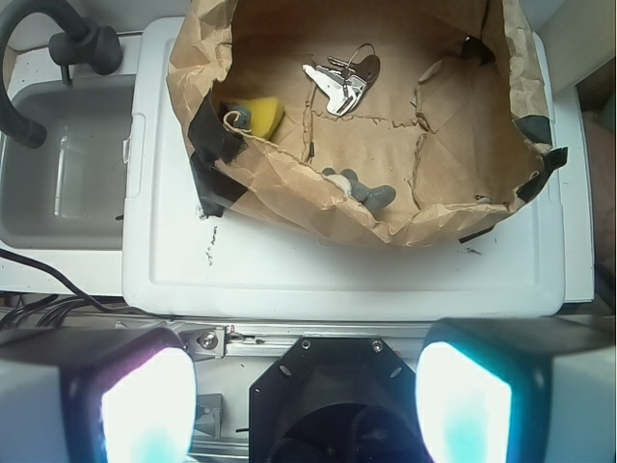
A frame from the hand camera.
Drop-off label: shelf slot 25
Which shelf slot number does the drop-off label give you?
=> Slot 25
Are the camera and the white platform located at <319, 265> separated by more than 200 millimeters? Return JSON.
=> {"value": true}
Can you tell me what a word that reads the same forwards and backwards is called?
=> It is called a palindrome.
Estimate the real-world distance between the silver keys located at <339, 81> and the bin located at <289, 189>. Answer in millimeters. Return JSON.
=> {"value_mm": 179}
How far from the camera would you say the silver keys located at <339, 81> is (millimeters)? Return JSON.
=> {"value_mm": 298}
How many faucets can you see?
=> One
which one is more distant the bin located at <289, 189> or pixel <300, 77>
Return JSON.
=> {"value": "pixel <300, 77>"}
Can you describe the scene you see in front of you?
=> An open brown paper container with black tape on it sits on a white surface, holding a few small items, including some keys and a yellow object. A grey sink with a dark faucet is on the left. Parts of a gripper with two brightly glowing areas are at the bottom.
